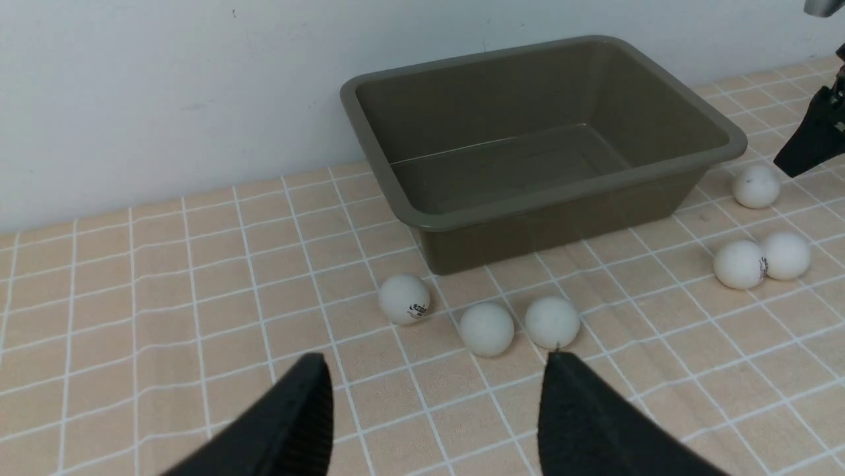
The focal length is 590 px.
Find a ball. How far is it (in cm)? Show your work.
Pixel: (485, 319)
Endpoints: (459, 330), (513, 330)
Apparent span = 513 − 459 = 54 px
Real span ≈ 4.0 cm
Depth = focal length × real span / apparent span = 590 × 4.0 / 54 = 43.7 cm
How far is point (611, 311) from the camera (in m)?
0.482
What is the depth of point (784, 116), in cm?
68.8
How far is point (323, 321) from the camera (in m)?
0.475
